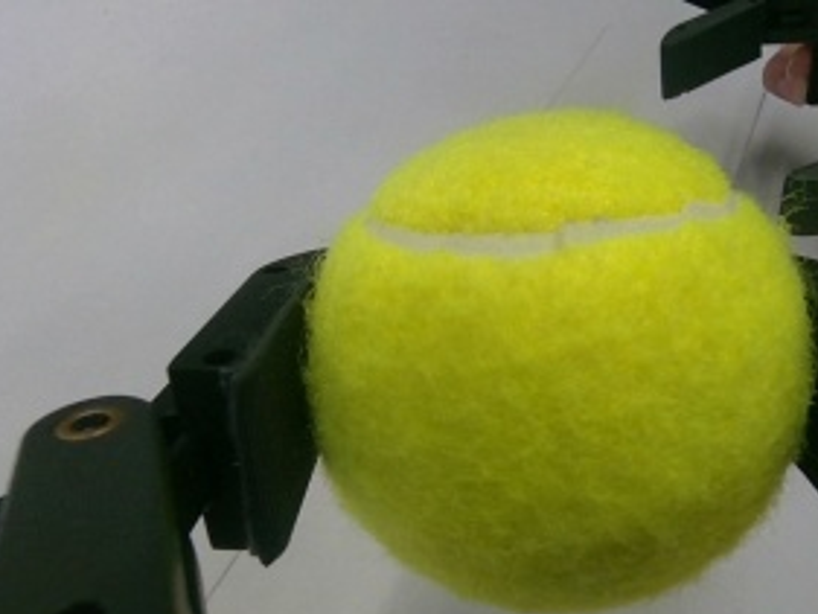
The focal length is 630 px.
width of the tennis ball: 65 mm
the tennis ball distance from lens: 67 mm
